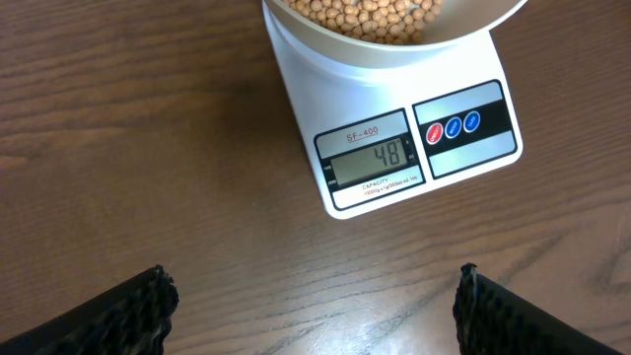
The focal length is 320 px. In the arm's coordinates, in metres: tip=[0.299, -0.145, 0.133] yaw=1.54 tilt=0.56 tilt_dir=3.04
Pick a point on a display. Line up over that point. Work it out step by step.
Display: at (380, 158)
Where the gripper would land: (306, 244)
Gap right in the image: about 0.049 m
Gap up in the image: about 0.062 m
Image right, in the arm's axes = (cos(yaw), sin(yaw)) = (cos(1.54), sin(1.54)) = (0.031, 1.000)
Image up, in the arm's axes = (-sin(yaw), cos(yaw)) = (-1.000, 0.031)
Move = gap right * image right + gap up * image up = 0.049 * (0.031, 1.000) + 0.062 * (-1.000, 0.031) = (-0.060, 0.051) m
Goal = tip + move = (0.299, -0.145) + (-0.060, 0.051) = (0.239, -0.094) m
Distance to move = sqrt((-0.060)^2 + 0.051^2) = 0.079 m
Lined up before moving (within 0.02 m)? 0.079 >= 0.02, so no
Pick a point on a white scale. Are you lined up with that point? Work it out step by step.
White scale: at (408, 127)
Where the gripper would land: (306, 244)
Gap right in the image: about 0.068 m
Gap up in the image: about 0.083 m
Image right, in the arm's axes = (cos(yaw), sin(yaw)) = (cos(1.54), sin(1.54)) = (0.031, 1.000)
Image up, in the arm's axes = (-sin(yaw), cos(yaw)) = (-1.000, 0.031)
Move = gap right * image right + gap up * image up = 0.068 * (0.031, 1.000) + 0.083 * (-1.000, 0.031) = (-0.081, 0.071) m
Goal = tip + move = (0.299, -0.145) + (-0.081, 0.071) = (0.218, -0.074) m
Distance to move = sqrt((-0.081)^2 + 0.071^2) = 0.108 m
Lined up (within 0.02 m)? 0.108 >= 0.02, so no
